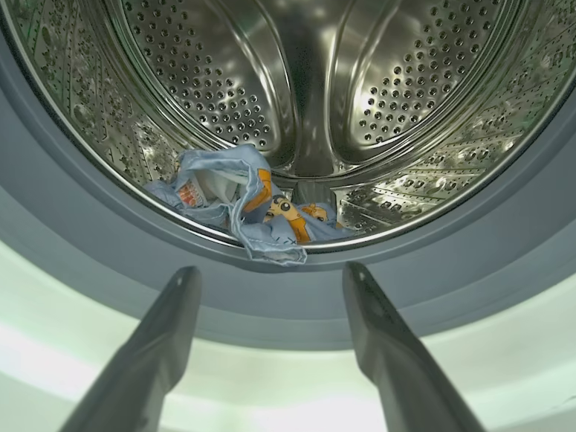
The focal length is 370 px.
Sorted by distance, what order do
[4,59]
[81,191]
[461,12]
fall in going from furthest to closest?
[461,12] > [81,191] > [4,59]

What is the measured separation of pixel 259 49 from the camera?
1.408ft

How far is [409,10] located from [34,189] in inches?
15.75

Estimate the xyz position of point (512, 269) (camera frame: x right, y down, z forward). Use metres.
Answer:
(0.106, 0.026, 0.176)

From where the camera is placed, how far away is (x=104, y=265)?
0.634 ft

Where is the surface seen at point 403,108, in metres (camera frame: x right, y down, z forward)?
(0.143, -0.133, 0.459)

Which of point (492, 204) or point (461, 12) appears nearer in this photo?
point (492, 204)

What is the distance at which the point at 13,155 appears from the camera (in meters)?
0.17

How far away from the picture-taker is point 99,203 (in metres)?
0.21

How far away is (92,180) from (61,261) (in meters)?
0.06

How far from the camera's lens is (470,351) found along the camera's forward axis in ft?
0.70

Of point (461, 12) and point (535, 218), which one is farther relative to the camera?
point (461, 12)

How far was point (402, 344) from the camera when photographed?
7.8cm

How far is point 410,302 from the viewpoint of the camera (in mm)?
200

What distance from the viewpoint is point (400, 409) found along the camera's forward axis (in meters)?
0.07

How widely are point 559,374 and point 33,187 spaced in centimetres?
30.1

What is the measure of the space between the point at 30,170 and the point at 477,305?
23.8cm

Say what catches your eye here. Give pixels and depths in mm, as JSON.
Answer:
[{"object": "perforated steel drum", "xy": [400, 62], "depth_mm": 428}]
